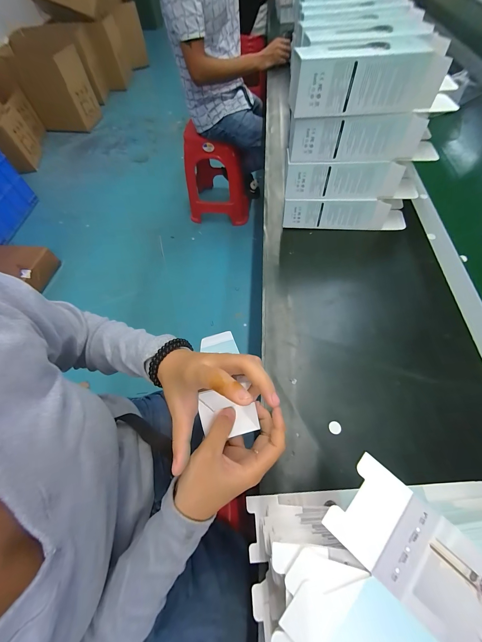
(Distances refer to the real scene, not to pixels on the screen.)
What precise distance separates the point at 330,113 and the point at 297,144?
0.179 ft

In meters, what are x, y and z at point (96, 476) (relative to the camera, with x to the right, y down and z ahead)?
(-0.133, 0.143, 0.223)

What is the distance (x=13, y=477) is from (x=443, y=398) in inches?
17.15

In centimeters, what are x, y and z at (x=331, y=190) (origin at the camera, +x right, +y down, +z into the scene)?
(15.8, -22.8, 42.5)

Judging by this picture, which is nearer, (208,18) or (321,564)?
(321,564)

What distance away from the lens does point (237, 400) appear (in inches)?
6.49

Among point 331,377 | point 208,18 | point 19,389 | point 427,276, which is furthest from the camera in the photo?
point 208,18

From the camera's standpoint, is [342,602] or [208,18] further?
[208,18]

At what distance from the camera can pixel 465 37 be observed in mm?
1172

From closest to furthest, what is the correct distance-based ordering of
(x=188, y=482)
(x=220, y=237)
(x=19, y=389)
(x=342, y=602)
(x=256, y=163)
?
(x=342, y=602), (x=19, y=389), (x=188, y=482), (x=256, y=163), (x=220, y=237)

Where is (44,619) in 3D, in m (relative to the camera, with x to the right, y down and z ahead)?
(-0.121, 0.184, 0.149)

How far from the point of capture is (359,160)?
38.7 centimetres

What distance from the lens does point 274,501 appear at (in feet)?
0.909

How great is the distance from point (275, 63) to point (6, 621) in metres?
1.438

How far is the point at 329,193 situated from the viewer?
42.8cm

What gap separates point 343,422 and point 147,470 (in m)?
0.296

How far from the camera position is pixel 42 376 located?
192 millimetres

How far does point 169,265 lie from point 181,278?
4.92 inches

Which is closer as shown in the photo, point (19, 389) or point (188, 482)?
point (19, 389)

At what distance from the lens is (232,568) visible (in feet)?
1.315

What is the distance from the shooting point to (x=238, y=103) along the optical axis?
111.8 cm

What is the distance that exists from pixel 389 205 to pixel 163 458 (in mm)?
585

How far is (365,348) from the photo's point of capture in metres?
0.357
